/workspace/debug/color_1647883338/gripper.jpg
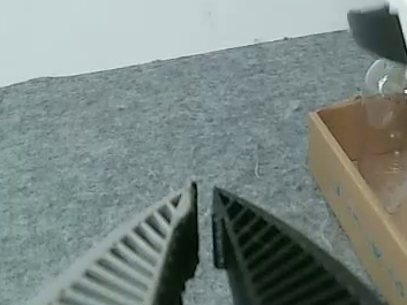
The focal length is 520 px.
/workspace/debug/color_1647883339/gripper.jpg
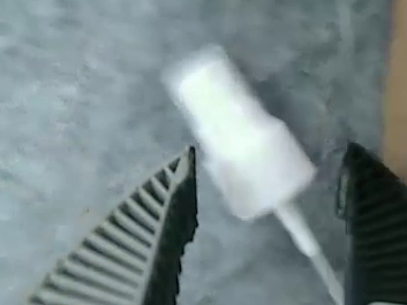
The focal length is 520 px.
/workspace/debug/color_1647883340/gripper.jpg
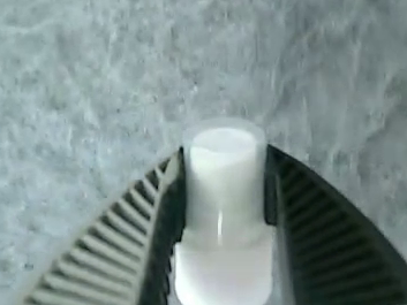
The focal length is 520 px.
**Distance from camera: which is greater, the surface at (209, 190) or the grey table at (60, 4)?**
The farther one is the grey table at (60, 4).

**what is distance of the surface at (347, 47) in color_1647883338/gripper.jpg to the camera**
I'd say 38.6 cm.

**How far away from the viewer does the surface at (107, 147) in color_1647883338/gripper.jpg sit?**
Approximately 33.1 cm.

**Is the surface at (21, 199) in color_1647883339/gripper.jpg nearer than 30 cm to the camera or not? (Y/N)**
Y

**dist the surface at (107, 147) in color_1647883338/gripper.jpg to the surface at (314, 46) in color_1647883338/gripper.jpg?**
Best guess: 17.3 cm.

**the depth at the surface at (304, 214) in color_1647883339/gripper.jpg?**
It's roughly 15.1 cm from the lens.

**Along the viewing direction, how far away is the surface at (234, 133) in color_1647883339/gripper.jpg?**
It's about 12.1 cm away.

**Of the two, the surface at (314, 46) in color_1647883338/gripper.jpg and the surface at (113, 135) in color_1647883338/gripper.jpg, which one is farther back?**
The surface at (314, 46) in color_1647883338/gripper.jpg is further away.

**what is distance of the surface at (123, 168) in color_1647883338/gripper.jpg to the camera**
31.8 cm or so.

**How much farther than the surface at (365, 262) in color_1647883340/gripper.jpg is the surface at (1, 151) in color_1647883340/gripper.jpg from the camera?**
My estimate is 11.7 cm.

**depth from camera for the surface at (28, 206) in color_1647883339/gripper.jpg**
Depth: 14.5 cm.

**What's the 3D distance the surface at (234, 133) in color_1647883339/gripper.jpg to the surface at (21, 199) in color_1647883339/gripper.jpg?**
They're about 6.2 cm apart.

